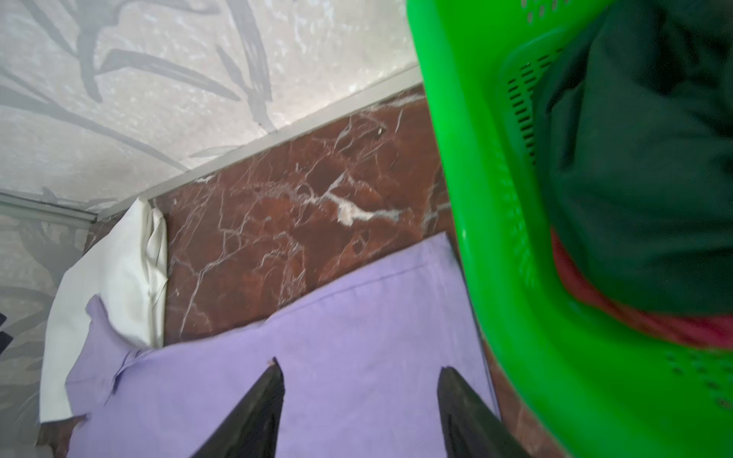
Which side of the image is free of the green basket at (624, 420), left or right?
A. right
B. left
B
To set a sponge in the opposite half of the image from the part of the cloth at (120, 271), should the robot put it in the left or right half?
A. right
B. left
A
